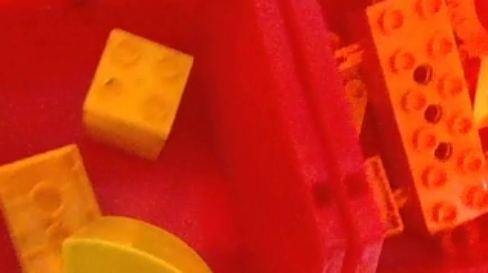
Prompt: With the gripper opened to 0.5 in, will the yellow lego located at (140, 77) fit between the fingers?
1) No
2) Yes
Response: 1) No

